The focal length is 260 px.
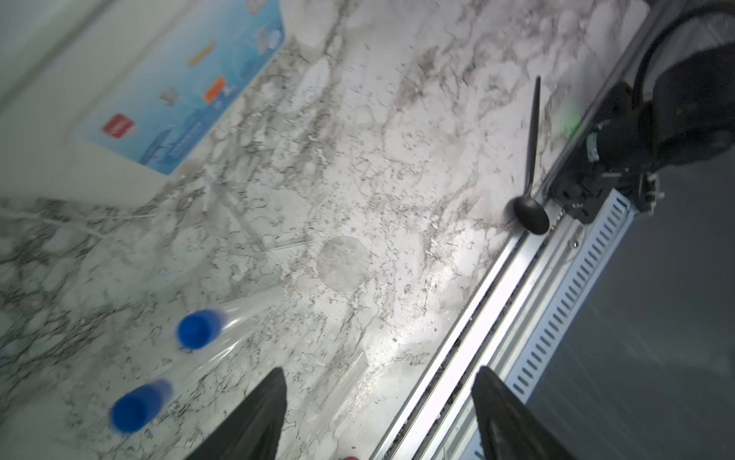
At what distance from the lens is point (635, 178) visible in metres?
0.364

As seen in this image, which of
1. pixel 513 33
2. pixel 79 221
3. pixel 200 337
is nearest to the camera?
pixel 200 337

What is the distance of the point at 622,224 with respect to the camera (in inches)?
14.16

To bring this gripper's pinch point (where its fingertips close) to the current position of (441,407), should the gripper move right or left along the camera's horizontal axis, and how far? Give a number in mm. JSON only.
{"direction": "right", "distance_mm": 75}

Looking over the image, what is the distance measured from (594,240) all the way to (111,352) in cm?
57.1

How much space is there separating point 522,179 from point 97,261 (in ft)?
1.581

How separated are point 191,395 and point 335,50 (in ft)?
1.265

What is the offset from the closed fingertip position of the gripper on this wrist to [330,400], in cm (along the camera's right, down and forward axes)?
(-5.1, 11.6, 18.5)

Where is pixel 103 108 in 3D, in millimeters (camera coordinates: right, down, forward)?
(-172, -74, 160)

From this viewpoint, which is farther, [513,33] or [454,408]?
[513,33]

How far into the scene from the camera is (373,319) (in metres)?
0.293

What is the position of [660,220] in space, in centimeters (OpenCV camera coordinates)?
(41.0, -2.2, 37.2)

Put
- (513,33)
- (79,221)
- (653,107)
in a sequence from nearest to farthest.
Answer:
(79,221) → (653,107) → (513,33)

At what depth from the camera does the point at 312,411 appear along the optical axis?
276mm

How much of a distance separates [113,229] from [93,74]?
0.171 metres

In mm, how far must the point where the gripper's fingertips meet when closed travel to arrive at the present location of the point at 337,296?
199

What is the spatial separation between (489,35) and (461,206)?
0.723 feet

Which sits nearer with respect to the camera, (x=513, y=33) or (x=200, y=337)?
(x=200, y=337)

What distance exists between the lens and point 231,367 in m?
0.265

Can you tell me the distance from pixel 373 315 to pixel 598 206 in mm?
327

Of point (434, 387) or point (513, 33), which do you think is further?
point (513, 33)

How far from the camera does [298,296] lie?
0.281 m

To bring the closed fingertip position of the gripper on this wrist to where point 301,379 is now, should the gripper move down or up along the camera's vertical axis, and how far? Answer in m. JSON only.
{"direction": "down", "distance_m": 0.093}

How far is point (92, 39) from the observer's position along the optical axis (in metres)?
0.134

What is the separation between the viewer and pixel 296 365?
27.6 centimetres

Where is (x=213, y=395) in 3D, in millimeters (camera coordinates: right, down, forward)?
(-168, 151, 261)

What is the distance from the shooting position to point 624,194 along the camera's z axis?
364mm
